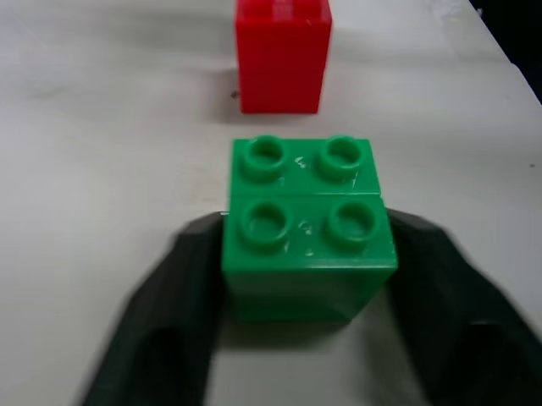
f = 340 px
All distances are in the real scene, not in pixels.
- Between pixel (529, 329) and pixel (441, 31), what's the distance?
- About 16.7 centimetres.
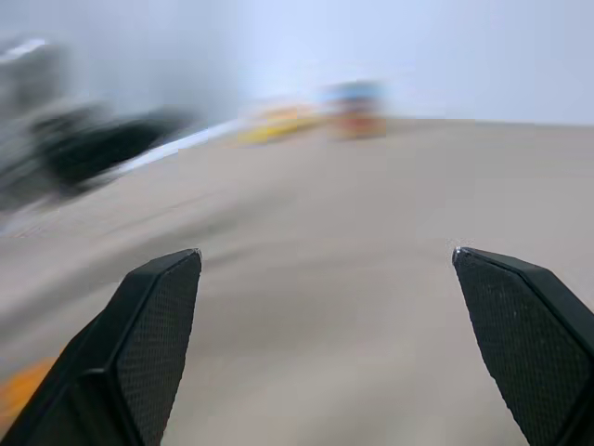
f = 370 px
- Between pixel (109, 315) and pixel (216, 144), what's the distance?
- About 80.7 centimetres.
